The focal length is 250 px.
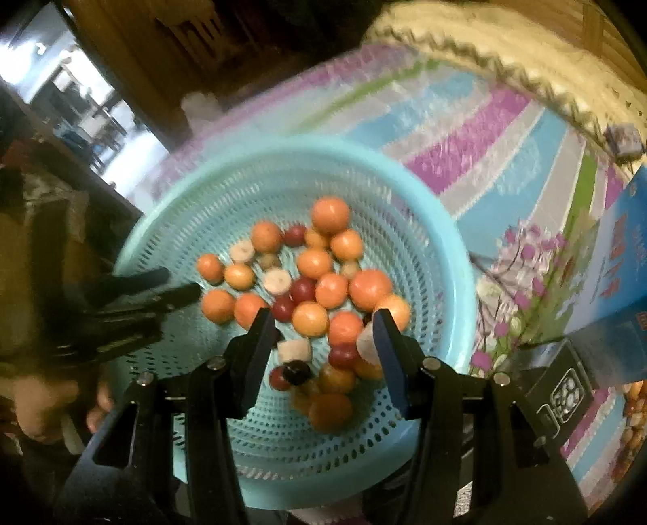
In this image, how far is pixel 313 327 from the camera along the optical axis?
23.0 cm

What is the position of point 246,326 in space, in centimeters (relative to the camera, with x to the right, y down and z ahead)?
(-7.8, 7.3, 24.8)

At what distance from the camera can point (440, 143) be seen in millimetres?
330

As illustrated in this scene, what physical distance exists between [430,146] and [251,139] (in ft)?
1.07

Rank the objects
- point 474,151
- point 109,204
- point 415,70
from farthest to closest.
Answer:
point 109,204
point 415,70
point 474,151

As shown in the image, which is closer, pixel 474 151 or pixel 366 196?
pixel 366 196

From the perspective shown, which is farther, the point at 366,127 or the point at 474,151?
the point at 366,127

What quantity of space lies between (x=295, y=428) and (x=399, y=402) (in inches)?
7.19

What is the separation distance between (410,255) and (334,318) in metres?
0.09

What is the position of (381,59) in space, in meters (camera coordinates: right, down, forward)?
(0.168, -0.537, 0.501)

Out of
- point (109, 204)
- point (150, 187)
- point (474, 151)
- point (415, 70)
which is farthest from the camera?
point (150, 187)

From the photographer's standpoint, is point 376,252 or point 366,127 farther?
point 366,127

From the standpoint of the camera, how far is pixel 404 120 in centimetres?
36.5

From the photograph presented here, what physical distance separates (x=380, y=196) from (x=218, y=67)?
1265 mm

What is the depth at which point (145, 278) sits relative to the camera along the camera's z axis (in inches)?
7.73

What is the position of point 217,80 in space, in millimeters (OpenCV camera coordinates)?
(-521, -908, 957)

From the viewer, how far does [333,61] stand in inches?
22.93

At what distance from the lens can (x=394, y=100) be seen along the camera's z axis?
1.288 ft

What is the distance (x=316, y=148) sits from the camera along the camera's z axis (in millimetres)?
243

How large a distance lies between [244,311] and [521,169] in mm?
439

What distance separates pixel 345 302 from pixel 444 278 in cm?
11.5

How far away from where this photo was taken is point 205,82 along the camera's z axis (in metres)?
0.94

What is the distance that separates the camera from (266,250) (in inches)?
11.39
